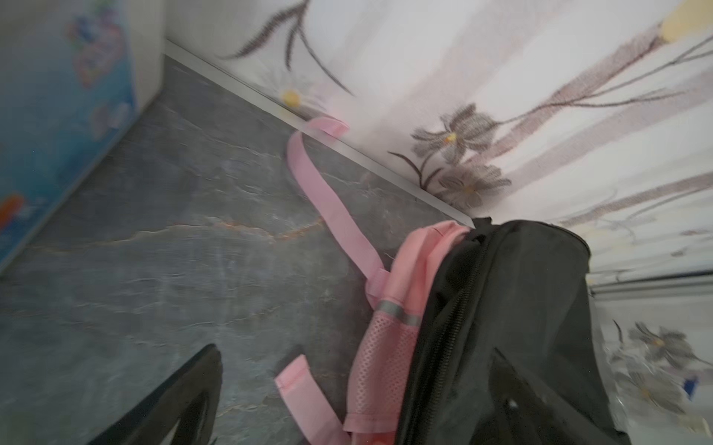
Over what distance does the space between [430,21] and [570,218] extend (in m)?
0.400

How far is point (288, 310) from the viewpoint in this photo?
0.213m

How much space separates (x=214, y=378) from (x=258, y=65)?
27.3cm

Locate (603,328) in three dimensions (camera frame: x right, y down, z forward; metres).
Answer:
(0.633, 0.265, 0.653)

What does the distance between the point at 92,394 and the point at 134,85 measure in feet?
0.590

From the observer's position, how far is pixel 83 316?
0.146 meters

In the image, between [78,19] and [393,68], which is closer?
[78,19]

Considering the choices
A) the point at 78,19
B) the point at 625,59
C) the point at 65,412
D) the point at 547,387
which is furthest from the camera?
the point at 625,59

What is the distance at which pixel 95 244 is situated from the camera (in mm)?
157

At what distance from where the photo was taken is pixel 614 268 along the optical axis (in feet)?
1.867

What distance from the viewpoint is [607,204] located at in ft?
1.286

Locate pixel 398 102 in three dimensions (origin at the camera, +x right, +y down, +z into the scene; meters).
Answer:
(0.042, -0.125, 0.285)

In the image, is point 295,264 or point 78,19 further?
point 295,264

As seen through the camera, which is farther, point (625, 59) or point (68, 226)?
point (625, 59)

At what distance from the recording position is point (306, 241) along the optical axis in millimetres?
241

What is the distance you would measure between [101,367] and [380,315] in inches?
6.96

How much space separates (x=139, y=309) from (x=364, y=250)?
0.180 meters

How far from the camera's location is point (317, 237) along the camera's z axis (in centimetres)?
24.9

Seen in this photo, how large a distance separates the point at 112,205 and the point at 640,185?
590mm

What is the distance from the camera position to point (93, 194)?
0.163 meters

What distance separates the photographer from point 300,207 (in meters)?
0.248

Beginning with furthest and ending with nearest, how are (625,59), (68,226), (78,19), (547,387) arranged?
(625,59) → (68,226) → (78,19) → (547,387)

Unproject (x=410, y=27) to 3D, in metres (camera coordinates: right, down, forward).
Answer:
(0.044, -0.163, 0.225)
